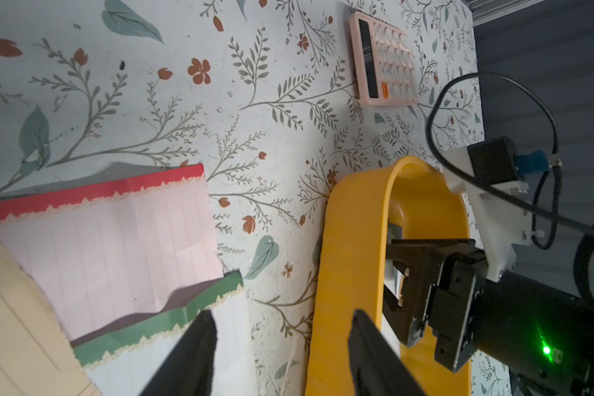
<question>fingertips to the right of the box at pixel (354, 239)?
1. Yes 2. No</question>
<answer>2.</answer>
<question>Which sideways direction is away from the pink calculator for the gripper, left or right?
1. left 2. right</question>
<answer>1.</answer>
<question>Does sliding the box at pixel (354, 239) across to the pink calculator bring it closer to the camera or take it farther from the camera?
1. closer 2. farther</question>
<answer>2.</answer>
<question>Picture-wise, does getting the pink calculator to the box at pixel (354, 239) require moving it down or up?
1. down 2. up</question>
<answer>1.</answer>
